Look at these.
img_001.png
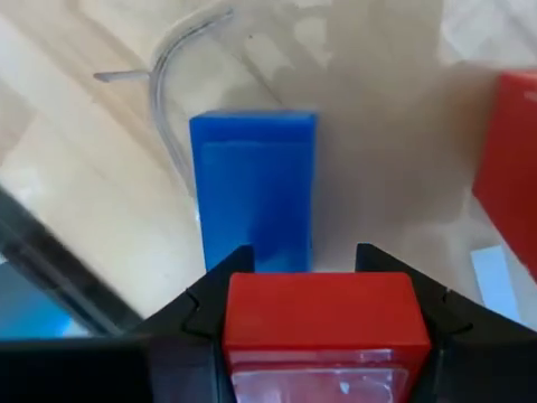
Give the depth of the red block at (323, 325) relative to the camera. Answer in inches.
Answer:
2.5 inches
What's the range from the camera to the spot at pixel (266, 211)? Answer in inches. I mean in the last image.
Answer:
4.2 inches
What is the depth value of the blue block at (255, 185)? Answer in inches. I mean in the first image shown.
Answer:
4.1 inches
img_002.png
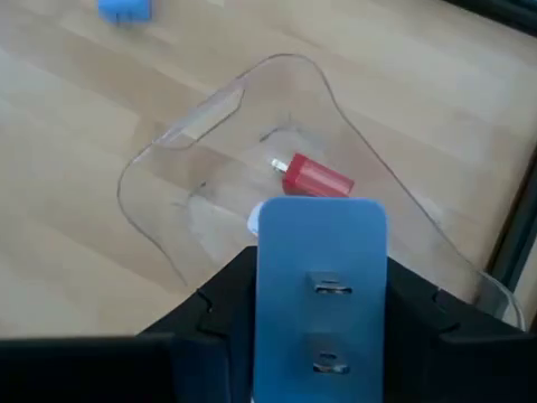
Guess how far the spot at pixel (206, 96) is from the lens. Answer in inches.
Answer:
14.4 inches
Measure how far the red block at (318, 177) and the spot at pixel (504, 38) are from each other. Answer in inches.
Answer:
9.7 inches
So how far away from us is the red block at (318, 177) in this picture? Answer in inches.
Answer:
11.7 inches
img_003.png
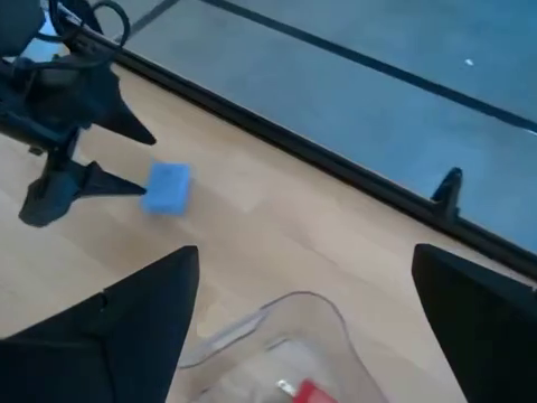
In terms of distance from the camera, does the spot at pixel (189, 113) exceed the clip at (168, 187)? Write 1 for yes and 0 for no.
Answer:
1
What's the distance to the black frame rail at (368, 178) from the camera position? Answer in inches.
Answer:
17.2 inches
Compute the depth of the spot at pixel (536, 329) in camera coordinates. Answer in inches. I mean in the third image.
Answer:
2.4 inches
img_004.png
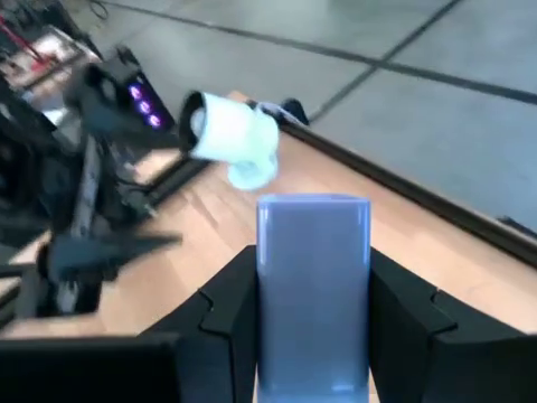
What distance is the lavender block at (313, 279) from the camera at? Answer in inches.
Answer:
3.3 inches
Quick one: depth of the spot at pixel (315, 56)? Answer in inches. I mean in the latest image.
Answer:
105.4 inches
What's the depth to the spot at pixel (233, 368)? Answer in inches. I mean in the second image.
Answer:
2.6 inches
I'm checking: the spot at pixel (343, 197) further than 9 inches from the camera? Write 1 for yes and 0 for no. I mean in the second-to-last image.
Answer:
1
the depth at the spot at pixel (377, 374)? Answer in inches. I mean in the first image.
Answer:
2.5 inches
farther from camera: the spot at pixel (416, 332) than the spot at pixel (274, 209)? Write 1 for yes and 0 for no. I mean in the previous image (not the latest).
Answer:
0
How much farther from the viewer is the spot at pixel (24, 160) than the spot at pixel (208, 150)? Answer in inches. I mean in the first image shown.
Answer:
2.0 inches
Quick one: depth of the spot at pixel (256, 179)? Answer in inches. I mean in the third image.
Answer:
17.9 inches
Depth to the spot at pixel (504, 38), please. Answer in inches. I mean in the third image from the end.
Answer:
13.8 inches
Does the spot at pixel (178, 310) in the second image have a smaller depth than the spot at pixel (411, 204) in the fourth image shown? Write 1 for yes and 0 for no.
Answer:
1
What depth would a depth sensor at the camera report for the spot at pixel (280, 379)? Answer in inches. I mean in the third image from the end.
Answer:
3.0 inches
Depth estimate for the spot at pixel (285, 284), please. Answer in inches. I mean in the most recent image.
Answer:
3.3 inches
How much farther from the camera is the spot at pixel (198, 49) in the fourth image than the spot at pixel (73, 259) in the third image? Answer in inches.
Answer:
126.3 inches
